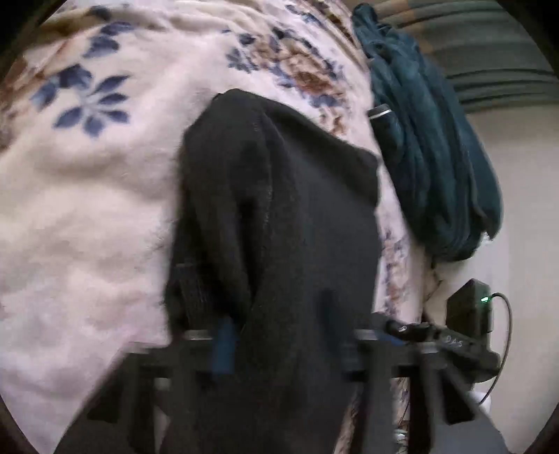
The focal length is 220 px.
The distance from the camera to the surface at <395, 84> exceeds that to the surface at <347, 82> by 7 centimeters.
By my estimate, the surface at <186, 70> is 10 centimeters from the camera.
The depth of the surface at <166, 246> is 10 centimeters.
How much farther the surface at <423, 252> is than the surface at <358, 198> from the camera: 32 centimeters.
